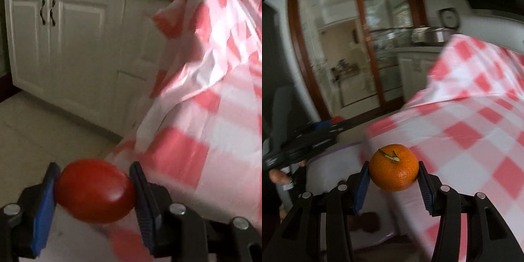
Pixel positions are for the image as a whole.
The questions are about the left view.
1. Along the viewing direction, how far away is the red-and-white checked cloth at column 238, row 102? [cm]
Maybe 26.4 centimetres.
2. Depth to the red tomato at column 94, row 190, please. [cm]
Estimated at 9.7 centimetres.
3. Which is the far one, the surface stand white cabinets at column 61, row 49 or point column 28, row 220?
The surface stand white cabinets at column 61, row 49 is further.
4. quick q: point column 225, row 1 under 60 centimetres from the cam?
Yes
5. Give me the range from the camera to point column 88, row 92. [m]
Its depth is about 0.980 metres.
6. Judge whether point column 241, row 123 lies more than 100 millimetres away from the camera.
Yes
